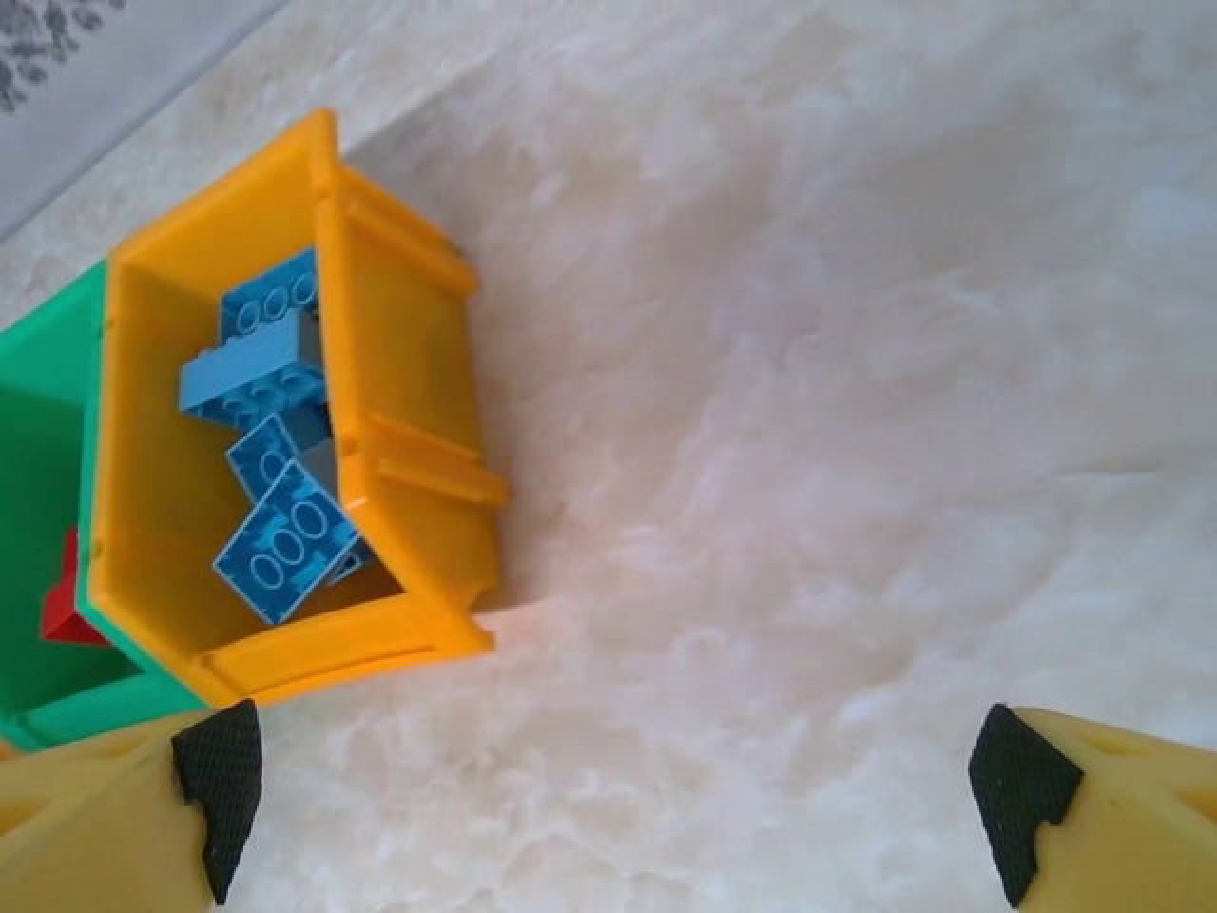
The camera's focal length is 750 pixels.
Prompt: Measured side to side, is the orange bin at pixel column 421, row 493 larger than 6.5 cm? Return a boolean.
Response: True

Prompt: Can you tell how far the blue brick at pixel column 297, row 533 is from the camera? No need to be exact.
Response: ~24 cm

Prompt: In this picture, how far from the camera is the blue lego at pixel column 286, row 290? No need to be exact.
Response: ~29 cm

